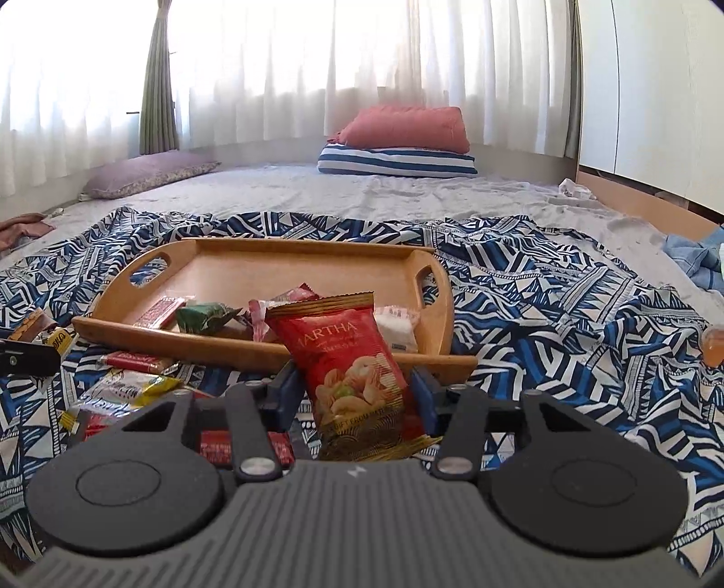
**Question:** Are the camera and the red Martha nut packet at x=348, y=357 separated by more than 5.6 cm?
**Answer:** yes

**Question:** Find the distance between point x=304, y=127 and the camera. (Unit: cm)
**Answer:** 156.1 cm

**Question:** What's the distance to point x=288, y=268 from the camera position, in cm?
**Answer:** 41.0 cm

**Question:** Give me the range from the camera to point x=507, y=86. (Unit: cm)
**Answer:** 133.5 cm

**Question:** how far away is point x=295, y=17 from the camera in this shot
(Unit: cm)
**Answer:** 129.6 cm

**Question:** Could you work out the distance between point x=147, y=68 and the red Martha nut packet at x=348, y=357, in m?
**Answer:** 2.013 m

